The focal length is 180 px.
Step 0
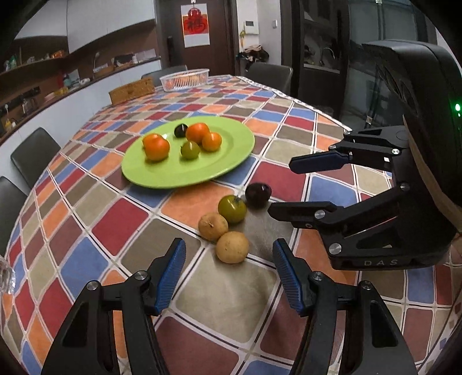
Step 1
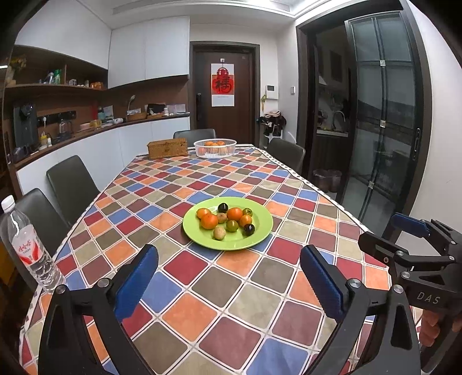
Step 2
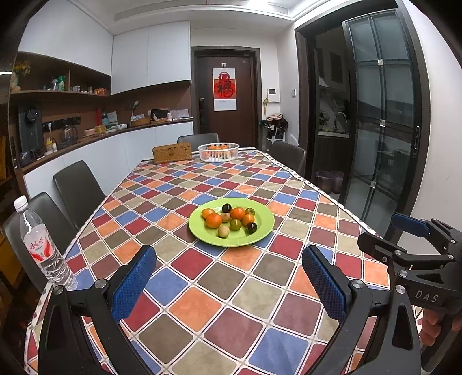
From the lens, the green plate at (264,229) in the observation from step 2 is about 40.9 centimeters away.
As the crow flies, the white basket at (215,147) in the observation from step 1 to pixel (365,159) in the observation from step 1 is 119.9 centimeters.
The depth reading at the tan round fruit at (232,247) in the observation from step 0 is 13.7 centimeters.
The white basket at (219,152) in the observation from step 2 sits 99.7 centimeters from the camera.
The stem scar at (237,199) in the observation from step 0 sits 17.3 centimeters from the camera.
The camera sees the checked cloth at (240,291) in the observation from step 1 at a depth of 26.9 centimeters.
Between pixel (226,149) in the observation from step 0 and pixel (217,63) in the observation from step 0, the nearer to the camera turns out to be pixel (226,149) in the observation from step 0.
